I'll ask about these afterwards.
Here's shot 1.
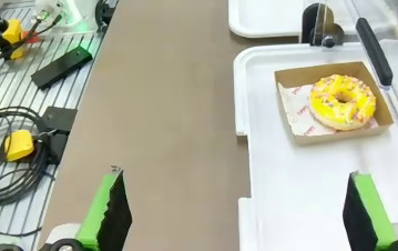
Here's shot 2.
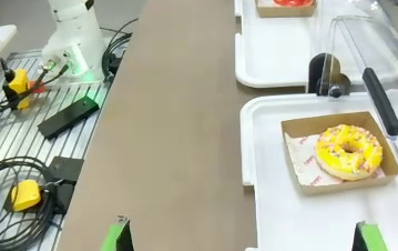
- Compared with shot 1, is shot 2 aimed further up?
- yes
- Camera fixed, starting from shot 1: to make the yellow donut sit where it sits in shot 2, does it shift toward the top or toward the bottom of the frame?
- toward the bottom
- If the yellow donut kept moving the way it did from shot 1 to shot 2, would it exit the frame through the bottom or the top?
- the bottom
